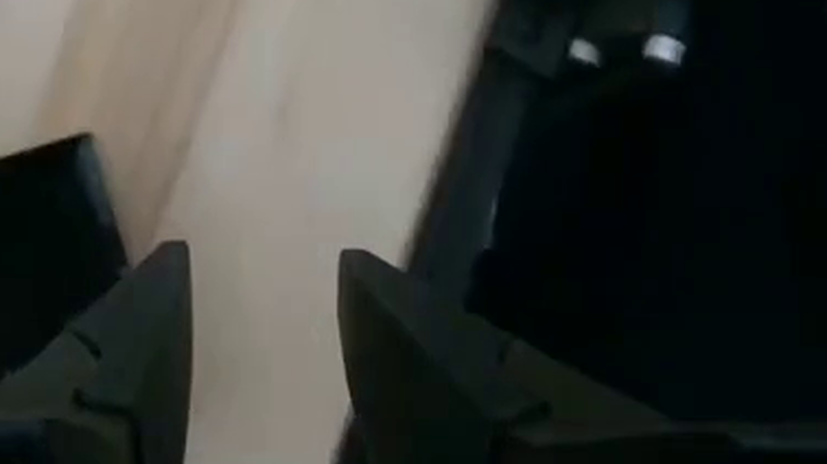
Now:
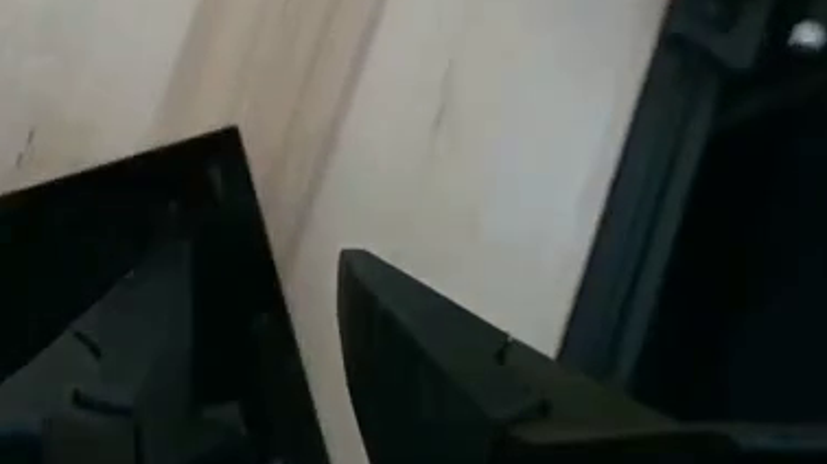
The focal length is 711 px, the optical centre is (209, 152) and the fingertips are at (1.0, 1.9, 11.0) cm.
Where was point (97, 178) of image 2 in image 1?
out of view
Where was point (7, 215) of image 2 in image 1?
out of view
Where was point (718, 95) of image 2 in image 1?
[529, 97]
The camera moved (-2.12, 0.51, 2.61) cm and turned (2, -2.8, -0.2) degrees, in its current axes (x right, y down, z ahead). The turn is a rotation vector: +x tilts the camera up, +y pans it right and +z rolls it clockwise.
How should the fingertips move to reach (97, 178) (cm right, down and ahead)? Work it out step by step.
Same point in image 1: out of view, so can't triangulate
Depth by eye ≈ 12.0 cm
Right of the camera = (x − centre x) × depth ÷ focal length = (97 − 209) × 12.0 ÷ 711 = -1.9 cm
Down from the camera = (y − centre y) × depth ÷ focal length = (178 − 152) × 12.0 ÷ 711 = 0.4 cm
From the fingertips = (right, down, depth) − fingertips = (-1.9, 0.4, 12.0) − (1.0, 1.9, 11.0) = (-2.9, -1.5, 1.0) cm
Between the fingers? maybe
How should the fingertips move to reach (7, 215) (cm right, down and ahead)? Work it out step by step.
Same point in image 1: out of view, so can't triangulate
Depth by eye ≈ 11.6 cm
Right of the camera = (x − centre x) × depth ÷ focal length = (7 − 209) × 11.6 ÷ 711 = -3.3 cm
Down from the camera = (y − centre y) × depth ÷ focal length = (215 − 152) × 11.6 ÷ 711 = 1.0 cm
From the fingertips = (right, down, depth) − fingertips = (-3.3, 1.0, 11.6) − (1.0, 1.9, 11.0) = (-4.3, -0.9, 0.6) cm
Between the fingers? maybe
